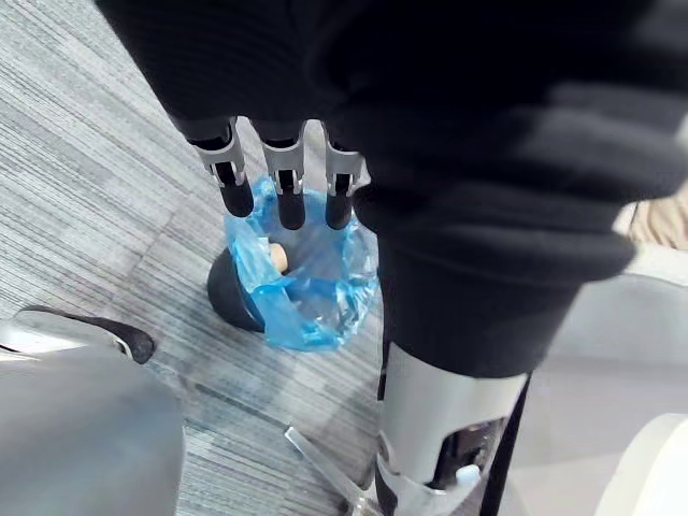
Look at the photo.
[request] Determine whether the spot at pixel x=350, y=423 is positioned farther from the camera than the spot at pixel x=46, y=273.
[reply] Yep.
[request] For this image, determine the depth of the spot at pixel x=32, y=202.
[reply] I'd estimate 19.1 inches.
[request] Is the spot at pixel x=104, y=67 further back in the scene than the spot at pixel x=378, y=220?
[reply] Yep.
[request] What depth would a depth sensor at the camera report for the spot at pixel x=146, y=85?
[reply] 22.5 inches from the camera.
